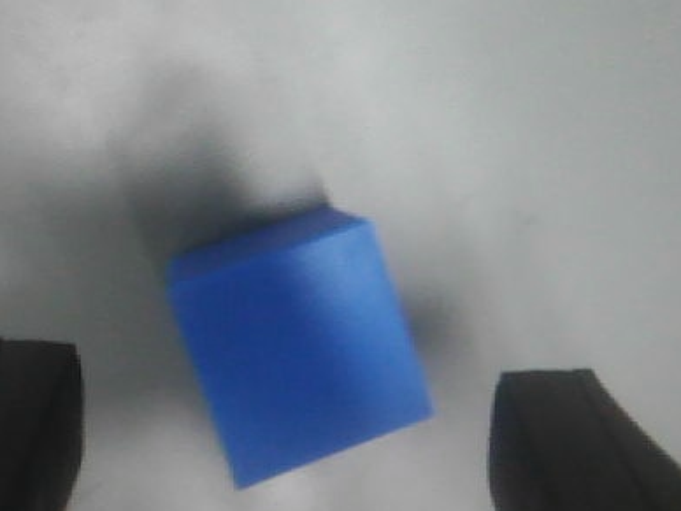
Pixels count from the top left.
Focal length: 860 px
How far from the camera would you say the point at (200, 136) is, in mm? Format: JSON
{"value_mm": 168}
Please compute the straight-line distance between the point at (560, 418) and the point at (251, 280). I need it in mm. Format: JSON
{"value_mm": 56}
From the camera, how far is the point at (560, 418), in mm? Format: JSON
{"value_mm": 106}
